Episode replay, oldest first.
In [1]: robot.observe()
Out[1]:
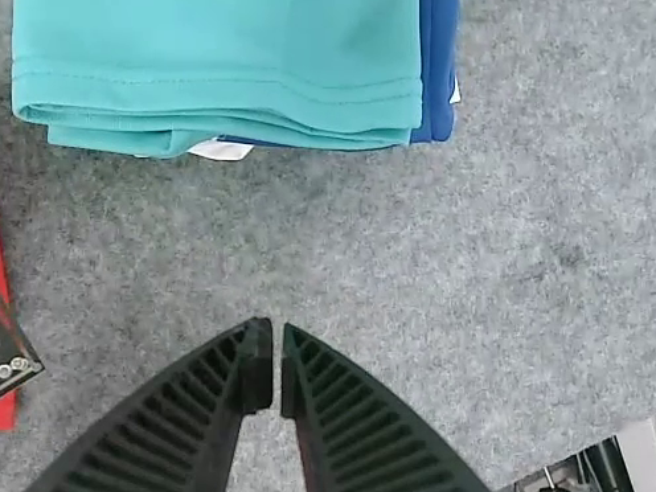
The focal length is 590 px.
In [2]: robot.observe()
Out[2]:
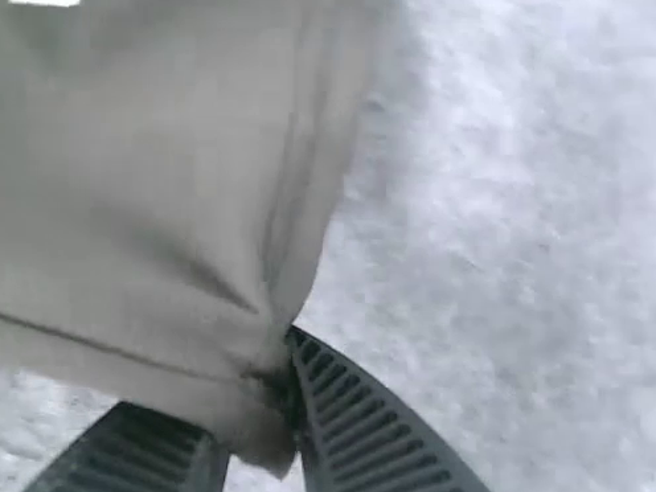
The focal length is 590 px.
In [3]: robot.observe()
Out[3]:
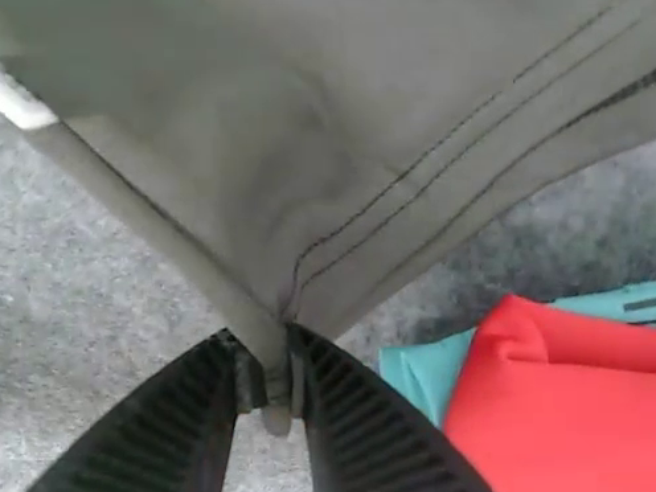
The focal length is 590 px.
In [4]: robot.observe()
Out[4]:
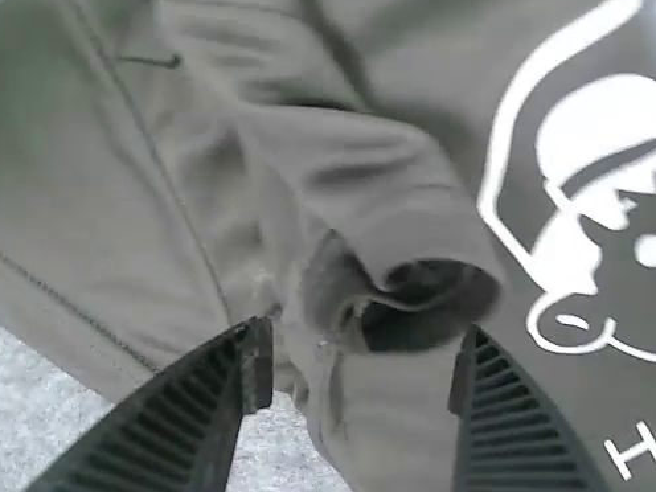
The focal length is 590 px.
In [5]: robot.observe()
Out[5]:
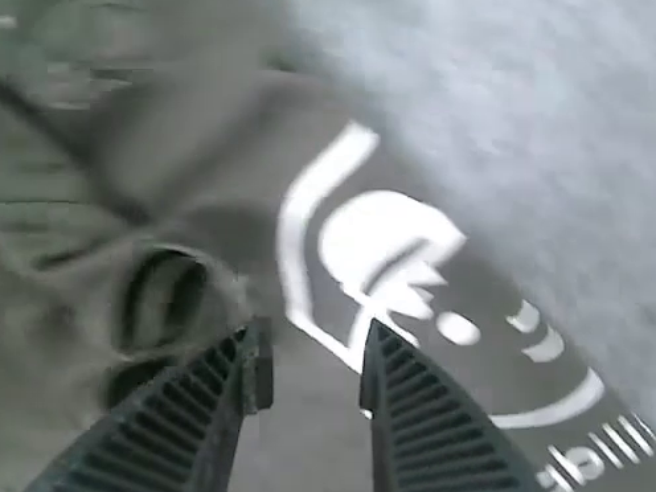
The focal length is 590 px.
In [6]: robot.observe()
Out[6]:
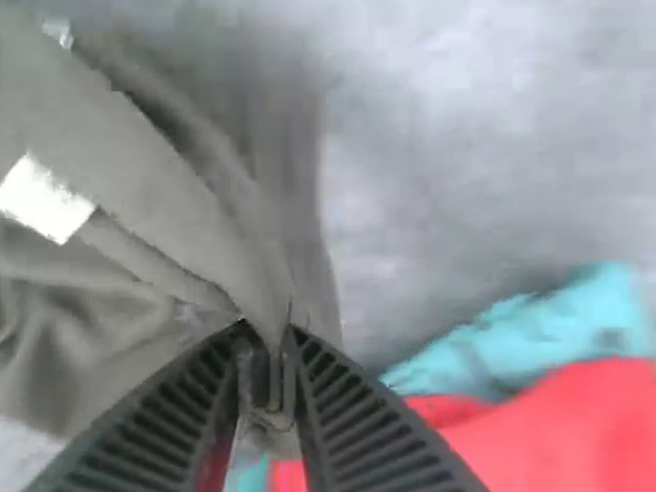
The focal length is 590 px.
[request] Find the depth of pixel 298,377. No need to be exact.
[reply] About 0.12 m
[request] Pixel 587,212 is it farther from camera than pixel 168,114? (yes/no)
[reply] Yes
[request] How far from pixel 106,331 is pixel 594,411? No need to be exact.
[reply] About 0.17 m
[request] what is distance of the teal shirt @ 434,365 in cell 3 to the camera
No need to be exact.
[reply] About 0.16 m
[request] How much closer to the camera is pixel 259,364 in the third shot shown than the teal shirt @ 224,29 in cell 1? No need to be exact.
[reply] 0.09 m
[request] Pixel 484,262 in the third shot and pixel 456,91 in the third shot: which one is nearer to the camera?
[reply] Pixel 456,91 in the third shot
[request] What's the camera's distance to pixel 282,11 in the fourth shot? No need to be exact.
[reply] About 0.16 m
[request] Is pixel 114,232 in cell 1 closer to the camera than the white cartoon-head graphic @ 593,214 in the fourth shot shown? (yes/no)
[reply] No
